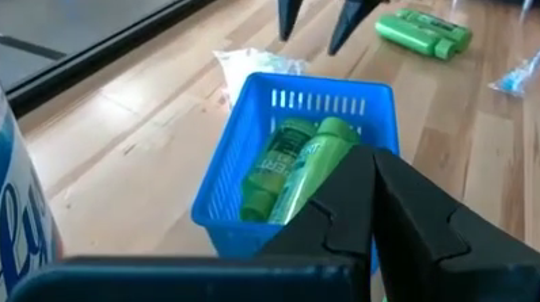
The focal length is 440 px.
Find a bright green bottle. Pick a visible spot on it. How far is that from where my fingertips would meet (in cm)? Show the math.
Where the fingertips would meet: at (370, 175), depth ≈ 11.0 cm
Bright green bottle: at (398, 29), depth ≈ 52.9 cm
Forward = object depth - fingertip depth = 52.9 - 11.0 = 41.9 cm
Right of the fingertips ≈ 7.2 cm
Down from the fingertips ≈ -10.3 cm
Distance = sqrt(forward^2 + right^2 + down^2) = sqrt(41.9^2 + 7.2^2 + (-10.3)^2) = 43.7 cm
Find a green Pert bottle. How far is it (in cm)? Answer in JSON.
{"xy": [324, 149], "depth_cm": 28.5}
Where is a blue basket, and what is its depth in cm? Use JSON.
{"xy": [280, 96], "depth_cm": 34.9}
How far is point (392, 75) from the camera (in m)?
0.481
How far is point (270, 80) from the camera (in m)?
0.344
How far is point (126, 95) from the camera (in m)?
0.410
